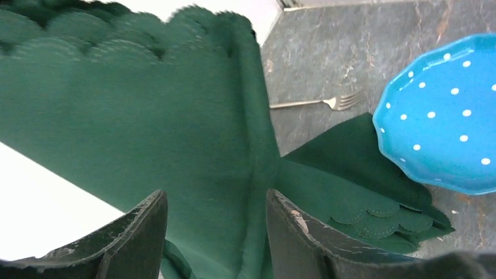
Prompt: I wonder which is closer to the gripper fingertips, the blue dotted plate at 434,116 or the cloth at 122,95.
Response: It's the cloth.

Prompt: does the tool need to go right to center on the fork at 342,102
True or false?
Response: true

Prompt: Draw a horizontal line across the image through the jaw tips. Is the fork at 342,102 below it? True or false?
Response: False.

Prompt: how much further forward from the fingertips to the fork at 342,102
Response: The fork at 342,102 is 27.1 centimeters ahead.

